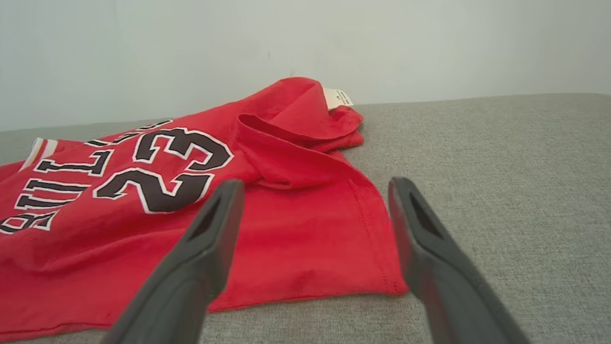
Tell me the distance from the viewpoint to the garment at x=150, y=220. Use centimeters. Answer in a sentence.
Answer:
Looking through the camera, the garment at x=150, y=220 is about 24.5 centimetres away.
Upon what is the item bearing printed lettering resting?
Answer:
It is resting on a grey, textured surface.
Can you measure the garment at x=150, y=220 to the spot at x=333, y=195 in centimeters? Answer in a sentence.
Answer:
The garment at x=150, y=220 and the spot at x=333, y=195 are 12.1 centimetres apart.
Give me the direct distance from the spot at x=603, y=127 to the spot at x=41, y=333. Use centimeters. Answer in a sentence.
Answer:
The spot at x=603, y=127 and the spot at x=41, y=333 sit about 45.5 centimetres from each other.
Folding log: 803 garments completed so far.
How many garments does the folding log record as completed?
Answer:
803 garments
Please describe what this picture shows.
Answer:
A red garment with black and white lettering and the number 23 lies partly folded on a grey surface in front of a pale wall, with two dark gripper fingers in the foreground.
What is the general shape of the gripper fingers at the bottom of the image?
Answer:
The fingers are elongated and taper toward blunt tips.
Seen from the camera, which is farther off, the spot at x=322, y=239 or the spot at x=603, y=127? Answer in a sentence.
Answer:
For the spot at x=322, y=239 versus the spot at x=603, y=127, the deeper object is the spot at x=603, y=127.
